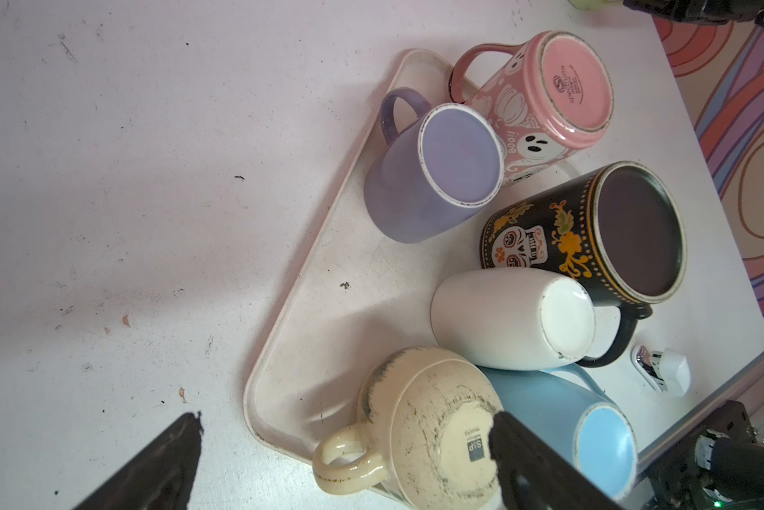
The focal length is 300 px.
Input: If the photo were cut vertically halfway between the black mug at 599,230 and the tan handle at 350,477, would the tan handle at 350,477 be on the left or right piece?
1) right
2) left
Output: 2
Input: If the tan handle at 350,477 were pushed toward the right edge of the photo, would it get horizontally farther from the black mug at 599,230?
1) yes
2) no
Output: 2
